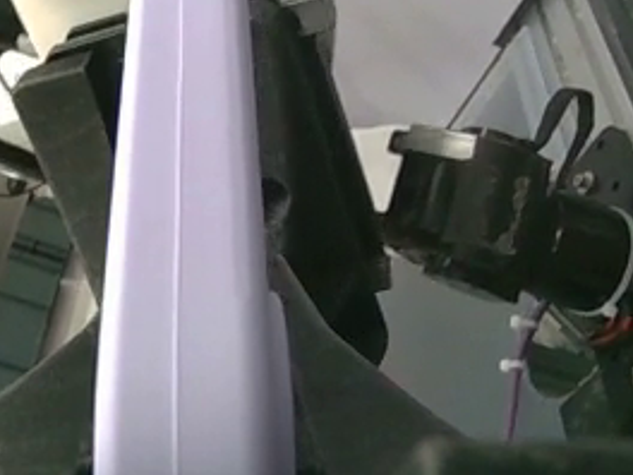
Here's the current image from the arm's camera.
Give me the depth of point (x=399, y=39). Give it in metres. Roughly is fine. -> About 0.81 metres.
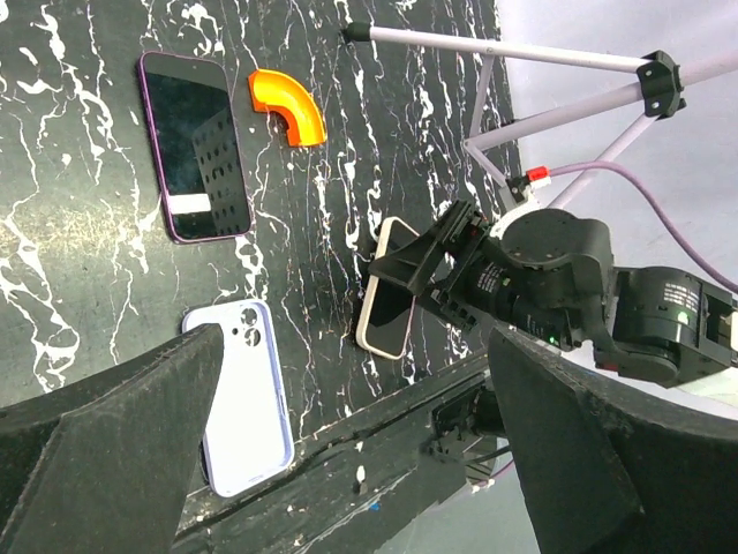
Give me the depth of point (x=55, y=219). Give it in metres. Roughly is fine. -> About 0.30 metres.
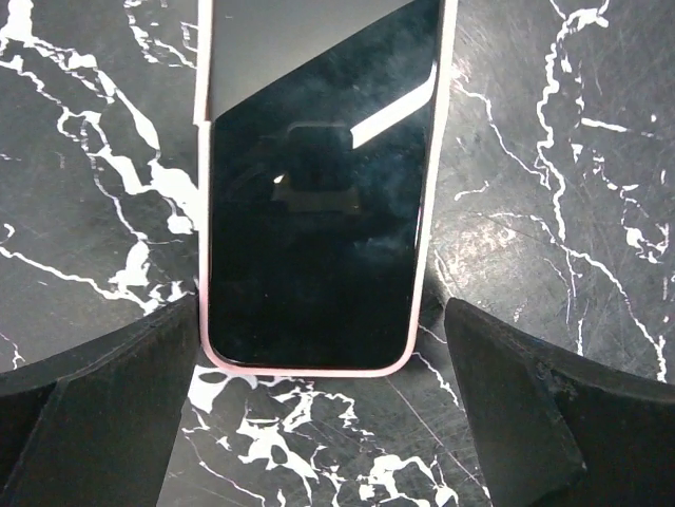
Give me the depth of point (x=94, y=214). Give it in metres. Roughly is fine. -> About 0.14 metres.
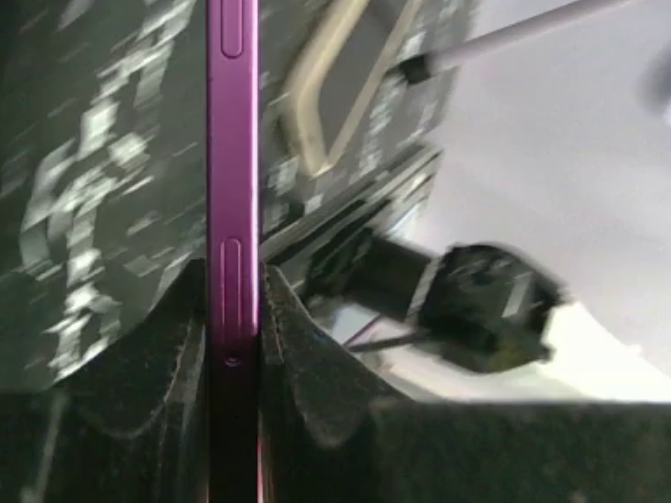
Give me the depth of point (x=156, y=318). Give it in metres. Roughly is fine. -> About 0.11 metres.
